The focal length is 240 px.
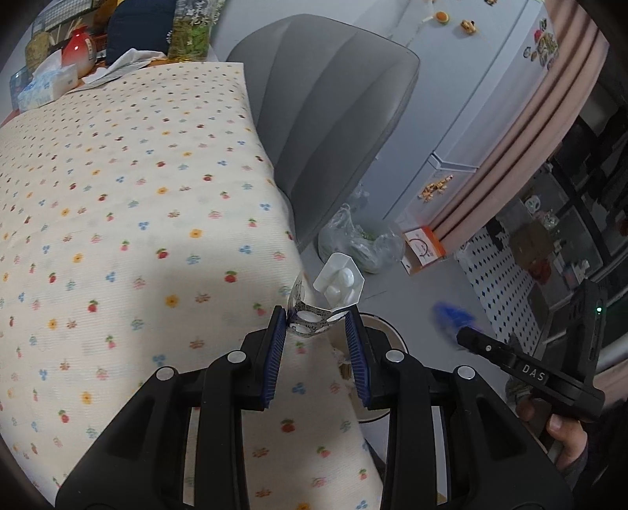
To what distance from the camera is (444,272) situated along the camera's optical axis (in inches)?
51.91

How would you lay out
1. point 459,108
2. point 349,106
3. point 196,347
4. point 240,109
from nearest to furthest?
point 196,347 → point 240,109 → point 349,106 → point 459,108

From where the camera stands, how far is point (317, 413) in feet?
0.346

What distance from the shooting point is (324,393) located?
11.4 cm

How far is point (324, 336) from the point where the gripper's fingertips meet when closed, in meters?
0.017

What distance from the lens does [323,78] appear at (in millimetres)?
441

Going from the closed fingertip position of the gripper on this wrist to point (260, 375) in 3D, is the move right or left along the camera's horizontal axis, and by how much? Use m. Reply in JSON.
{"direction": "left", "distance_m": 0.017}

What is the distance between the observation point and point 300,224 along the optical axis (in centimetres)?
54.2

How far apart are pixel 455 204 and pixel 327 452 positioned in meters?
1.356

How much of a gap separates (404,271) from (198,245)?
1.201 meters

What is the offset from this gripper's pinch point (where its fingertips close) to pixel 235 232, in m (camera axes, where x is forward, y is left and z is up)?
(0.020, 0.050, 0.047)

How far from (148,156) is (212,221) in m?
0.099

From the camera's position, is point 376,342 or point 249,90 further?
point 249,90

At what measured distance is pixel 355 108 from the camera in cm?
39.7

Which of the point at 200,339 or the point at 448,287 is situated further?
the point at 448,287

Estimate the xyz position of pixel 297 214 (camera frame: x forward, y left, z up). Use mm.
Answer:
(558, 39, 86)

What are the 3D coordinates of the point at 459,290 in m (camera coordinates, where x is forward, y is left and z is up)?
(1.284, -0.897, -0.238)

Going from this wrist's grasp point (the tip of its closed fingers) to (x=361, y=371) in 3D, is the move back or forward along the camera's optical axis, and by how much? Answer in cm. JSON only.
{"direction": "back", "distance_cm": 5.4}

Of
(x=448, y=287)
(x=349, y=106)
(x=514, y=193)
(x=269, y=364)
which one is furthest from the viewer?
(x=448, y=287)

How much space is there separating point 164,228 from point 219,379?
11.2 centimetres

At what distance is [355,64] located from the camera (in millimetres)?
386

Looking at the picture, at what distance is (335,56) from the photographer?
0.413 m

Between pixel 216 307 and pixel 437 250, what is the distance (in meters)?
1.334

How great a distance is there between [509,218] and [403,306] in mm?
2140

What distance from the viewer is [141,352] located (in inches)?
3.63

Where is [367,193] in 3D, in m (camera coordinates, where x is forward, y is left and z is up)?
(1.120, -0.260, 0.278)

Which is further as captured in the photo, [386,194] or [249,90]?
[386,194]
